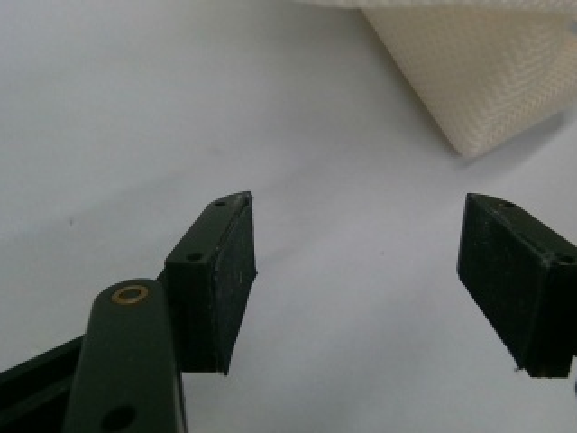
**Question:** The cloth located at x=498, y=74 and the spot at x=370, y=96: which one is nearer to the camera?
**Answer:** The cloth located at x=498, y=74

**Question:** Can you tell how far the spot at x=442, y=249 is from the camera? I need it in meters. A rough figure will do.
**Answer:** 0.17 m

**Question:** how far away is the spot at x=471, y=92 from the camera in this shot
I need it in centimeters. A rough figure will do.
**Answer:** 17 cm

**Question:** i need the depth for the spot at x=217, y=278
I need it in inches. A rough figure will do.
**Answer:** 3 in

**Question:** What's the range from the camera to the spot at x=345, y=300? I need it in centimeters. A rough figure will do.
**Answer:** 15 cm

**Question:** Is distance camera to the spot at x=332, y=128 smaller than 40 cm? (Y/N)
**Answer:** Y

